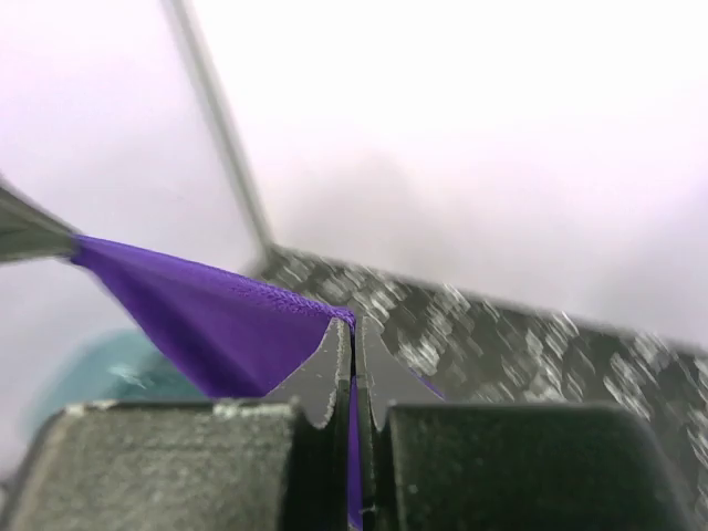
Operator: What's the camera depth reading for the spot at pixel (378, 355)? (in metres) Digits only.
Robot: 0.106
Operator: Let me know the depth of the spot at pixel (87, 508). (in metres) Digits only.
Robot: 0.029
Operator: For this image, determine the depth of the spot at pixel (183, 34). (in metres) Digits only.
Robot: 0.865
